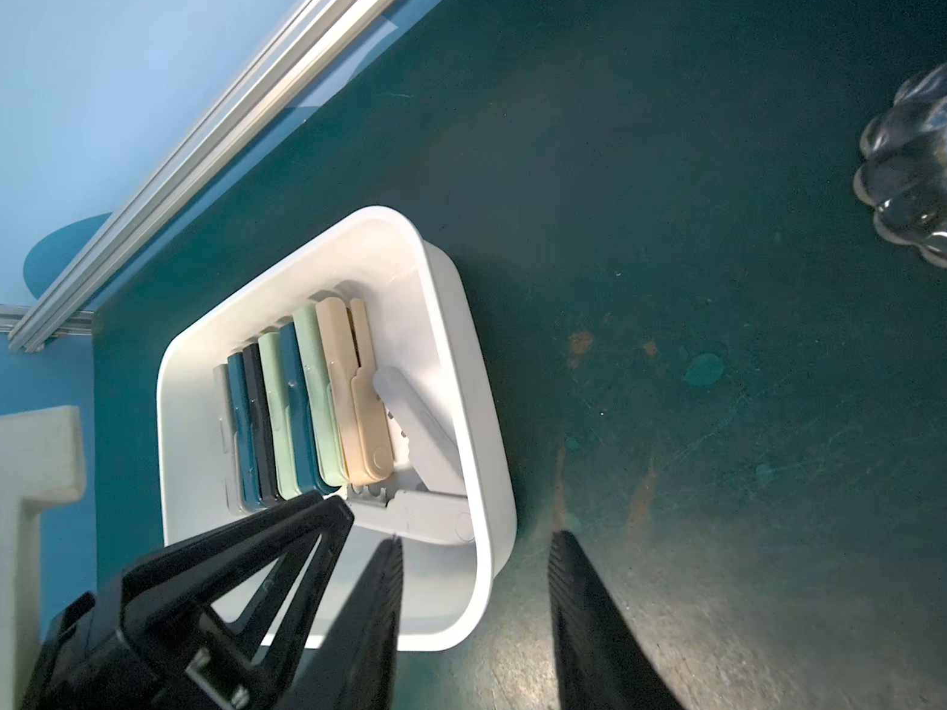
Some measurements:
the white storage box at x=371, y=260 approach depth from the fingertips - 24 centimetres
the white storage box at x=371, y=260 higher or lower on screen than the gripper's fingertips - higher
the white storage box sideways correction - left 7 centimetres
